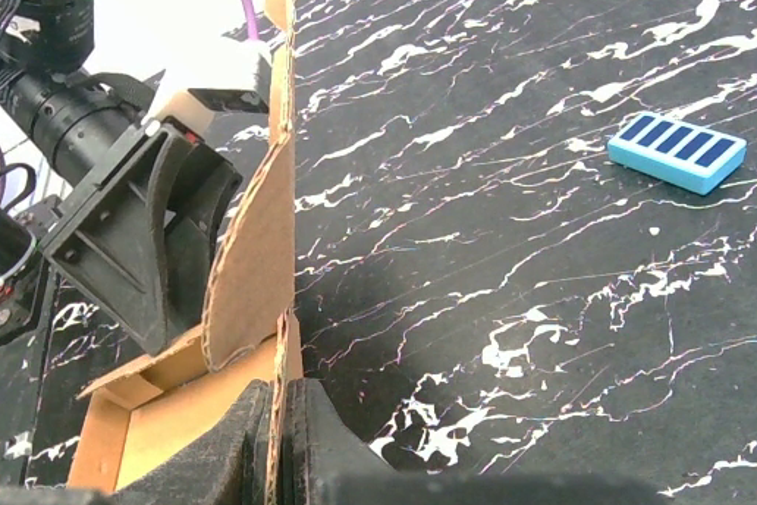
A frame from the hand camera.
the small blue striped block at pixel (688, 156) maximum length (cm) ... 6
